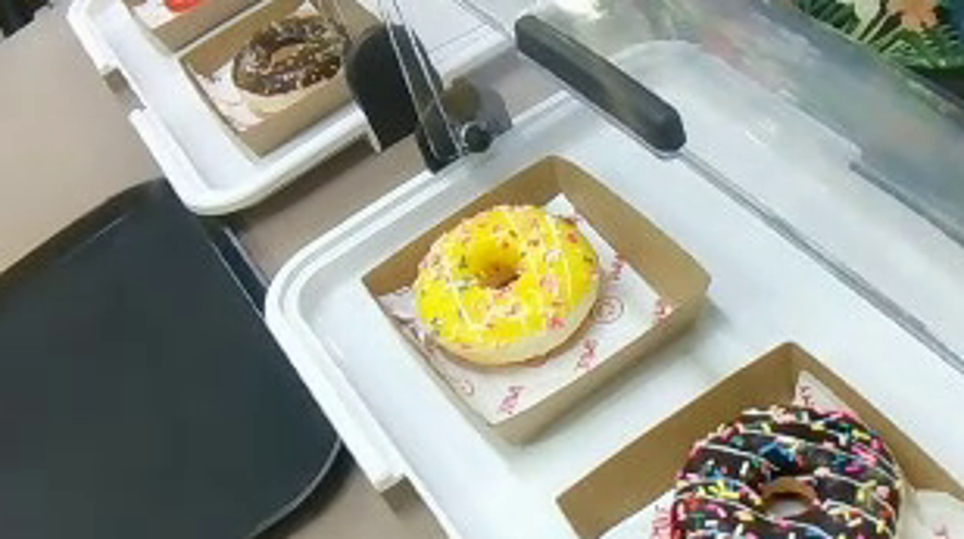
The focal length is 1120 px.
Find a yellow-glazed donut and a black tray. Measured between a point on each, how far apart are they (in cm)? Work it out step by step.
Yellow-glazed donut: pixel (506, 281), depth ≈ 57.4 cm
Black tray: pixel (113, 431), depth ≈ 62.1 cm
Difference in the image plane ≈ 24.4 cm
Depth difference = 62.1 - 57.4 = 4.7 cm
Distance = sqrt(difference in the image plane^2 + depth difference^2) = sqrt(24.4^2 + 4.7^2) = 24.8 cm
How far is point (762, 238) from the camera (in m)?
0.57
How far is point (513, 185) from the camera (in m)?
0.61
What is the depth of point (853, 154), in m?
0.35
